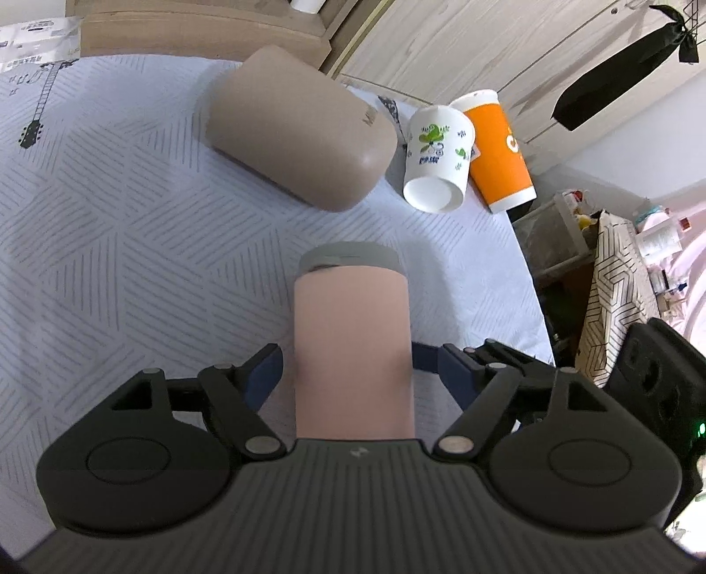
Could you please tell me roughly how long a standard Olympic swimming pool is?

50 metres

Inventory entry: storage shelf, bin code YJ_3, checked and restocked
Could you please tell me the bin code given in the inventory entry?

YJ_3

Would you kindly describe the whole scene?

A black gripper reaches over a table covered with a pale cloth patterned with lines, with a pinkish cup-like object between its fingers. A taupe container, a white printed paper cup and an orange cup lie nearby. Assorted household items are visible beyond the table on the right.

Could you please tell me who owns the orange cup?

The photo can't show that.

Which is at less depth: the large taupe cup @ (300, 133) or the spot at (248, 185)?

large taupe cup @ (300, 133)

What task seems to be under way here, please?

The gripper seems to be picking up or positioning a pinkish cup-like object on a table.

